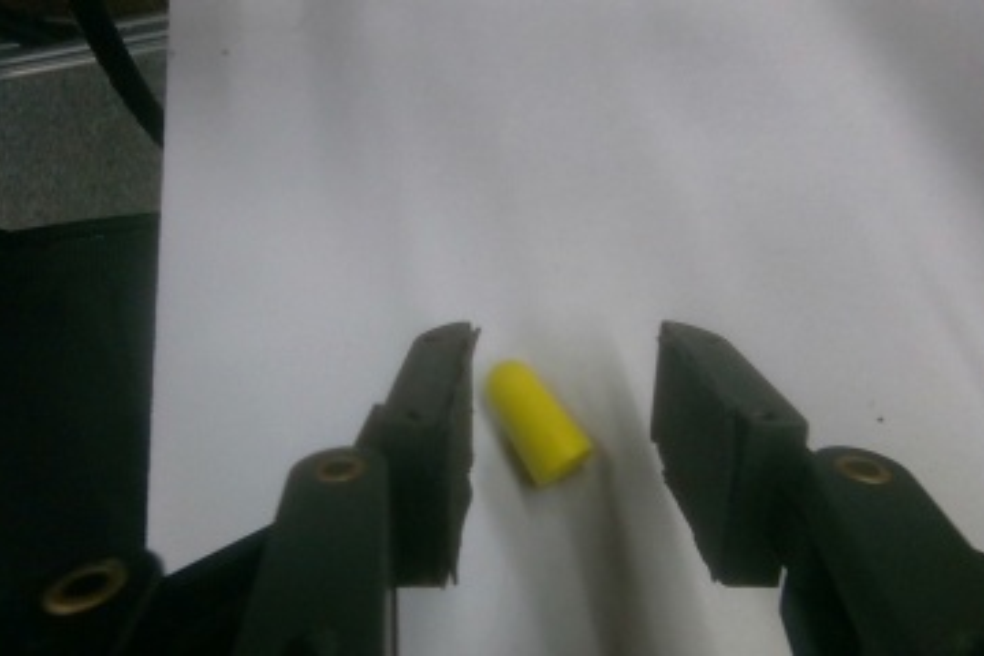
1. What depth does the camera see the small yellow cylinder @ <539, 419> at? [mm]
approximately 114 mm
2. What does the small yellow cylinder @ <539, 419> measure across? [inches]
approximately 0.4 in
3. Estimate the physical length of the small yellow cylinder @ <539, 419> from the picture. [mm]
approximately 26 mm
